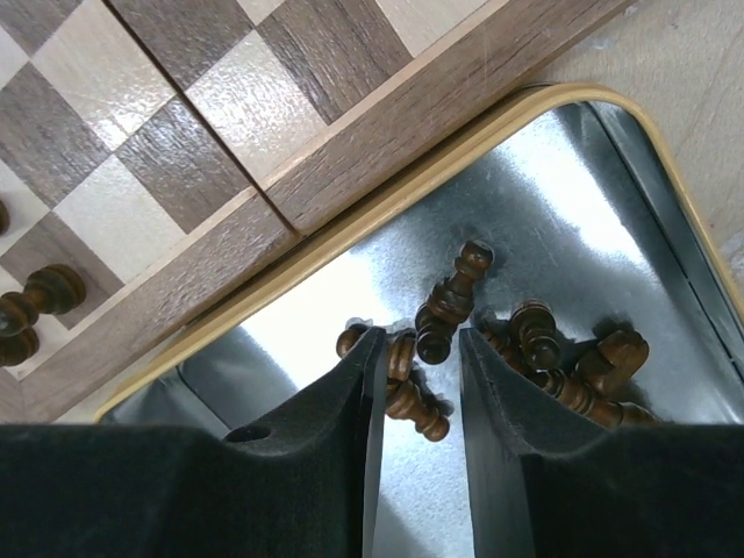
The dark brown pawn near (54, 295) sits 11.5 centimetres from the gripper's fingertips.
